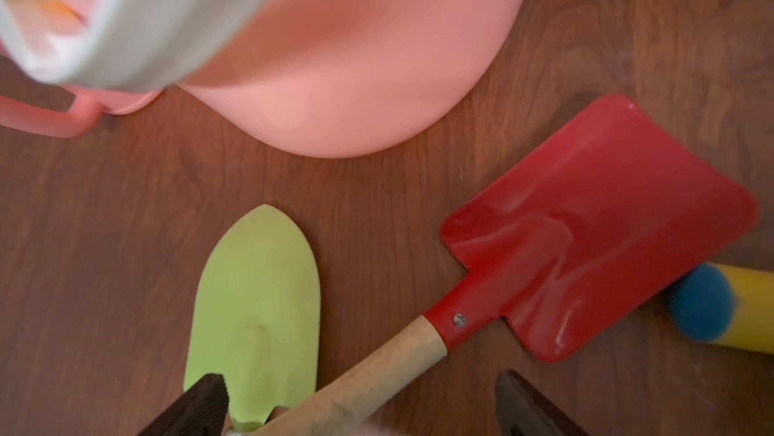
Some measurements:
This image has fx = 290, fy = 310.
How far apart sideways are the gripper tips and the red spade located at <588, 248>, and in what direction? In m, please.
Right: 0.088 meters.
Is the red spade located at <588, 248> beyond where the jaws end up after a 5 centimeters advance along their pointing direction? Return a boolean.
False
